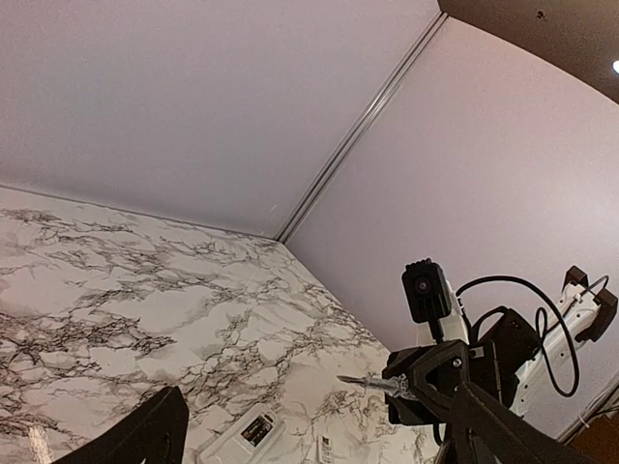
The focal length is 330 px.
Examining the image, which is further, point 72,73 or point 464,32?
point 464,32

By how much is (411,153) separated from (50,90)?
0.870 metres

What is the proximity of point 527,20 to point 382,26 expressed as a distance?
1108 millimetres

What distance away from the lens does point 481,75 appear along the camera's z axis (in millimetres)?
796

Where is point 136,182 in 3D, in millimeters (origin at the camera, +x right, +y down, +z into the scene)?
(-362, -115, 589)

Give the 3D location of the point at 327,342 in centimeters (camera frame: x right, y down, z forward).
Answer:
(2.4, 21.1, 64.3)

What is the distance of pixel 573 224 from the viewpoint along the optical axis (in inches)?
25.10

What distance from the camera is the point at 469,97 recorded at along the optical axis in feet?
2.665

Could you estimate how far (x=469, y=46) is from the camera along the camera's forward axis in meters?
0.821

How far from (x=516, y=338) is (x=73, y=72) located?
69.6 centimetres

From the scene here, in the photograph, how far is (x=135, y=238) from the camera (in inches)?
20.66

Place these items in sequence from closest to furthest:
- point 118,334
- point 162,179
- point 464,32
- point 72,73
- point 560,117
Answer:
point 118,334 → point 72,73 → point 162,179 → point 560,117 → point 464,32

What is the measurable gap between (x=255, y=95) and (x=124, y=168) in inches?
12.60

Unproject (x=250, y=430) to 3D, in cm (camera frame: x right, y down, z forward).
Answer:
(-7.4, 21.6, 32.0)

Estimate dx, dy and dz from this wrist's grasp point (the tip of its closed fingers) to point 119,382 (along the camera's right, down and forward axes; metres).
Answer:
(-0.208, 0.098, 0.187)

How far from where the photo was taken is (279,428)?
0.356m

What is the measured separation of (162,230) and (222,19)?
42.7cm

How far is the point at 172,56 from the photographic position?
0.482m

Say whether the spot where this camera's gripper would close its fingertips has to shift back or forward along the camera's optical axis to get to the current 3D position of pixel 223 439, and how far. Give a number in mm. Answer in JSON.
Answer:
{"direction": "forward", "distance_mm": 207}

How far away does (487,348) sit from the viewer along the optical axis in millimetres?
237

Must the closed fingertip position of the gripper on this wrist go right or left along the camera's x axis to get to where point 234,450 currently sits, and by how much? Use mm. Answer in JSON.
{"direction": "left", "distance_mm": 88}

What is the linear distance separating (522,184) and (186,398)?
85.1 centimetres

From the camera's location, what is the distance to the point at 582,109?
24.99 inches

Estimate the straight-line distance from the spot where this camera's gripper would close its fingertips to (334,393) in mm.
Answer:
459

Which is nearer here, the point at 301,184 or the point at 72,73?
the point at 72,73

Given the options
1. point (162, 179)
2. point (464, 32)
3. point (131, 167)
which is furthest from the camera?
point (464, 32)

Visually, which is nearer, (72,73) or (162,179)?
(72,73)
